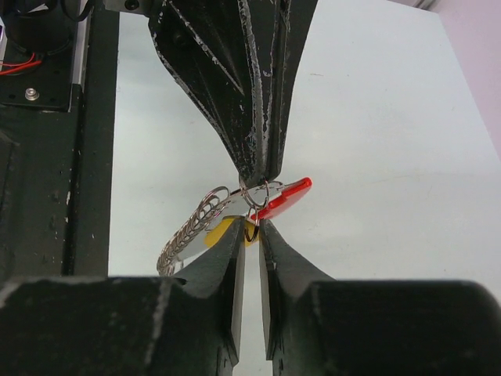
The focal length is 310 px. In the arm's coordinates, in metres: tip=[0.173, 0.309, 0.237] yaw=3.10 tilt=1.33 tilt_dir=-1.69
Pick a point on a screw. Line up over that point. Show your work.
Screw: pixel (32, 94)
Going straight down, the gripper lands at: (190, 284)
Offset right in the image ≈ -0.203 m
Offset up in the image ≈ 0.202 m
Image right, in the arm's axes = (cos(yaw), sin(yaw)) = (cos(3.10), sin(3.10)) = (-0.999, 0.042)
Image up, in the arm's axes = (-sin(yaw), cos(yaw)) = (-0.042, -0.999)
Move = offset right × image right + offset up × image up = -0.203 × (-0.999, 0.042) + 0.202 × (-0.042, -0.999) = (0.194, -0.210) m
New position = tip + move = (0.173, 0.309) + (0.194, -0.210) = (0.367, 0.099) m
Distance to move = √(0.194² + (-0.210)²) = 0.286 m
Lined up before the move (within 0.02 m)? 0.286 ≥ 0.02, so no
